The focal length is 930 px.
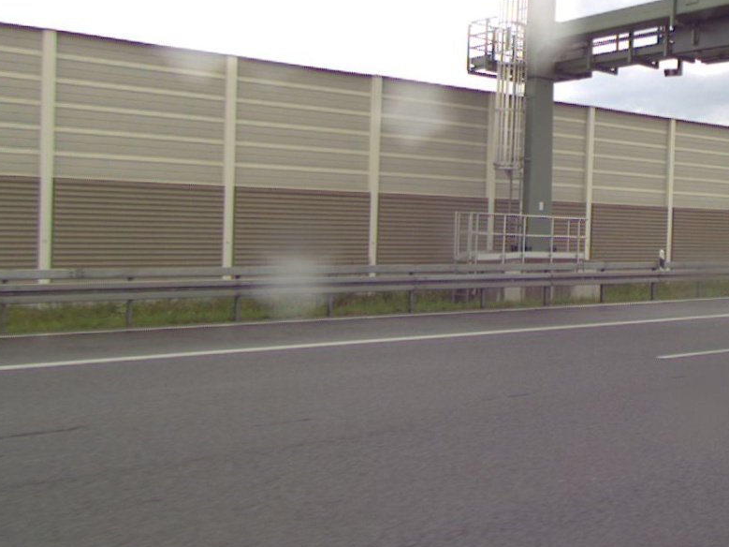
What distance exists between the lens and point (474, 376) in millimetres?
9872

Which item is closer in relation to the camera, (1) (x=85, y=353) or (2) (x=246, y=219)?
(1) (x=85, y=353)

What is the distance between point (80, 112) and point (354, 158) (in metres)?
6.74

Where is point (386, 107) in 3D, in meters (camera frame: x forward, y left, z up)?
(25.06, -0.64, 4.30)

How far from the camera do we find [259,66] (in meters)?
23.1

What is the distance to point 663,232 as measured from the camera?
1210 inches

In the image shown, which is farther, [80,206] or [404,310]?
[80,206]

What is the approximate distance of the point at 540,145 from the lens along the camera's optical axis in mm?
24962

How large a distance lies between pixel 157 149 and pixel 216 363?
459 inches

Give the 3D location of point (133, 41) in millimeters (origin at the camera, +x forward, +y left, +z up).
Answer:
(21608, 5034, 4983)

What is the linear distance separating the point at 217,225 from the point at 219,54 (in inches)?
152

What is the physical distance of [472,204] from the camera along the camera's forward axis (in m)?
26.4

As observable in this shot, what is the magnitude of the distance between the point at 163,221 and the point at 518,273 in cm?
817

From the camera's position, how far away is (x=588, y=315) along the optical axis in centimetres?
1741

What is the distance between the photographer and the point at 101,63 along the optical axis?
69.9 ft

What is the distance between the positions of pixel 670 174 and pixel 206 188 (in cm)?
1651

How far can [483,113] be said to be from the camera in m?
26.6

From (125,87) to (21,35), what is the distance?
2.28 metres

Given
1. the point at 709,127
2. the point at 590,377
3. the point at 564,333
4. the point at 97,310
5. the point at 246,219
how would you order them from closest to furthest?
the point at 590,377
the point at 564,333
the point at 97,310
the point at 246,219
the point at 709,127

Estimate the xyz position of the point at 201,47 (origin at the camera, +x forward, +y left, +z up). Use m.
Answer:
(22.25, 3.69, 5.04)

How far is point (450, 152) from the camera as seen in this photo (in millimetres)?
26175

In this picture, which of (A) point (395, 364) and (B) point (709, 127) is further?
(B) point (709, 127)

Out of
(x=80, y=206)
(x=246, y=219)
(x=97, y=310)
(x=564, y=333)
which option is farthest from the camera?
(x=246, y=219)
